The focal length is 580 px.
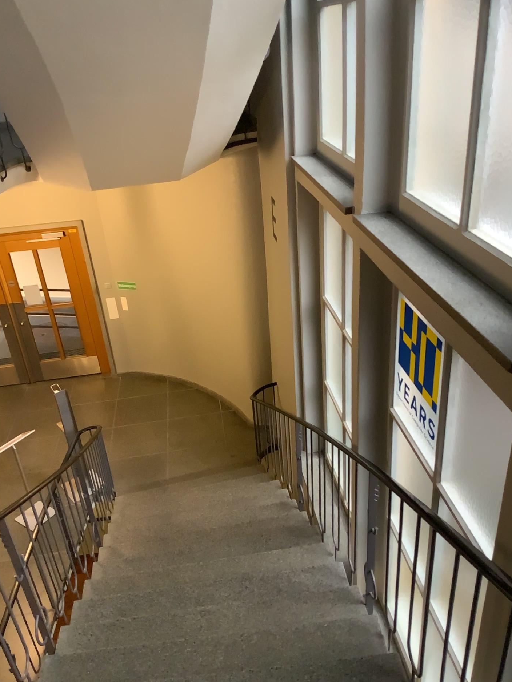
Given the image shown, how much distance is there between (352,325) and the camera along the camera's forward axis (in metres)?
3.76

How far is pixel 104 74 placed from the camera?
2.86 metres

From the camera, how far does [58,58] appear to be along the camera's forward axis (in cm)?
266

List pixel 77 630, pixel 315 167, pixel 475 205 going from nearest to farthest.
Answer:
pixel 475 205, pixel 77 630, pixel 315 167

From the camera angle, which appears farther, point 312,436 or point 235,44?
point 312,436

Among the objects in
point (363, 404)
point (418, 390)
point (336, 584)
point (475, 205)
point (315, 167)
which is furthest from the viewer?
point (315, 167)

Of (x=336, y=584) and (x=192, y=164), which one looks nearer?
(x=336, y=584)

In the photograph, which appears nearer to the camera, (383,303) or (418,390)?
(418,390)

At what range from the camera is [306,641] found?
8.98 feet

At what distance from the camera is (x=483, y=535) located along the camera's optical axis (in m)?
2.31

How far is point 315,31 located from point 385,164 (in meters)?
1.71

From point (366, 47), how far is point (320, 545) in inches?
120

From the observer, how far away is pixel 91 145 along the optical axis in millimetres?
3804

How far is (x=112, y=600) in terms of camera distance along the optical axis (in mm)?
3380

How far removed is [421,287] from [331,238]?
2072mm

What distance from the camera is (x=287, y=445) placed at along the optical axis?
480cm

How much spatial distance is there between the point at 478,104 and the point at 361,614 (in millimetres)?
2358

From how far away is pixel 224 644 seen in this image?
2.78m

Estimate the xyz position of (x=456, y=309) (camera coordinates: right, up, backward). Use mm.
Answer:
(663, 106, -1904)

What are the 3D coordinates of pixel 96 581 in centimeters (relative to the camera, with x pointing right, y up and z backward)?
(-101, -153, -368)

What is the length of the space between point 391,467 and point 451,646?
1.40 m

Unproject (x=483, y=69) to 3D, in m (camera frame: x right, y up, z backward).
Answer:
(0.77, 0.91, -1.93)

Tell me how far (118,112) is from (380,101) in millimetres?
1541
